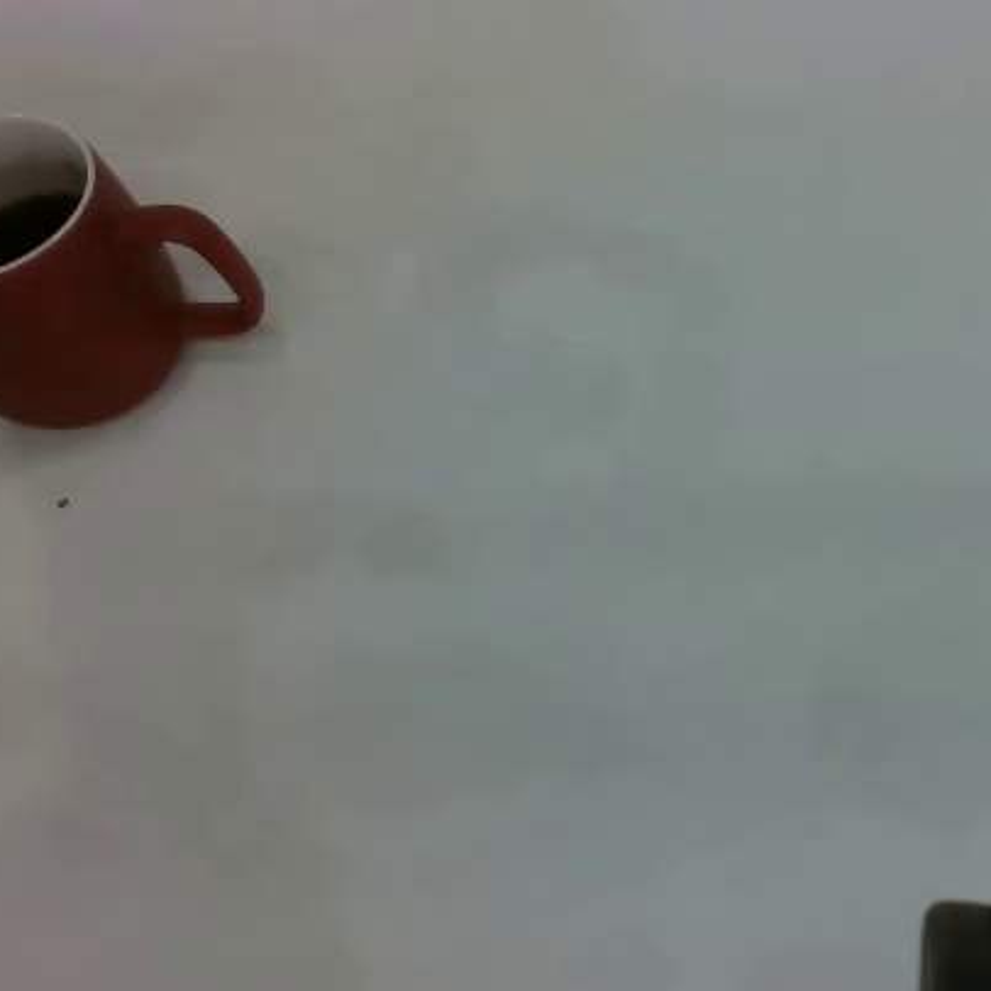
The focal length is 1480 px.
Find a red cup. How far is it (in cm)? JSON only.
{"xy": [67, 335], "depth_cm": 54.5}
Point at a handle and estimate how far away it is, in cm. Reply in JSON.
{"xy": [157, 225], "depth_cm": 54.5}
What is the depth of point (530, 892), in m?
0.493
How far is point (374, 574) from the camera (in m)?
0.555
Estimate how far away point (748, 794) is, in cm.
50.9
